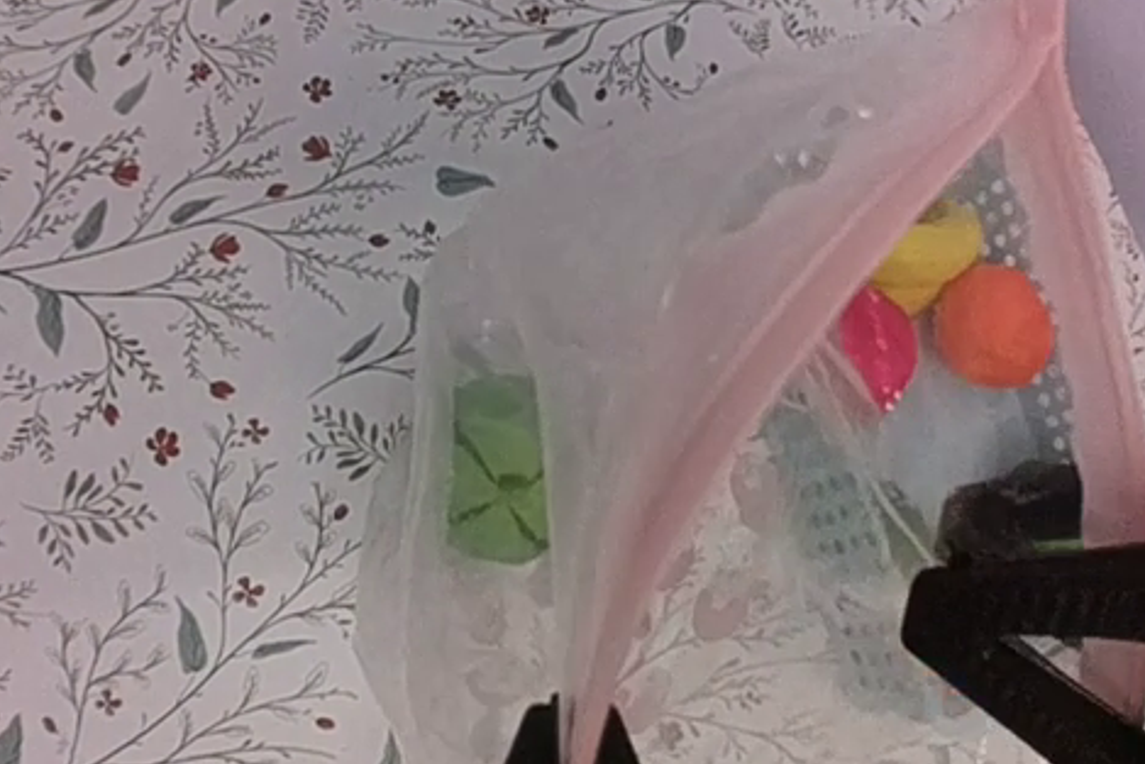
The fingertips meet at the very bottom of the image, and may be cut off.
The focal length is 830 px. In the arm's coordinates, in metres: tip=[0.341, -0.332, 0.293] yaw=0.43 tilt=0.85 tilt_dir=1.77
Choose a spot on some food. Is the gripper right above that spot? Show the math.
Food: at (943, 245)
Where the gripper would land: (408, 654)
Offset right in the image ≈ 0.273 m
Offset up in the image ≈ 0.210 m
Image right, in the arm's axes = (cos(yaw), sin(yaw)) = (cos(0.43), sin(0.43)) = (0.909, 0.417)
Image up, in the arm's axes = (-sin(yaw), cos(yaw)) = (-0.417, 0.909)
Move = offset right × image right + offset up × image up = 0.273 × (0.909, 0.417) + 0.210 × (-0.417, 0.909) = (0.161, 0.305) m
Goal = tip + move = (0.341, -0.332) + (0.161, 0.305) = (0.502, -0.027) m
Length of the move = √(0.161² + 0.305²) = 0.345 m
Lined up (within 0.02 m)? 0.345 ≥ 0.02, so no
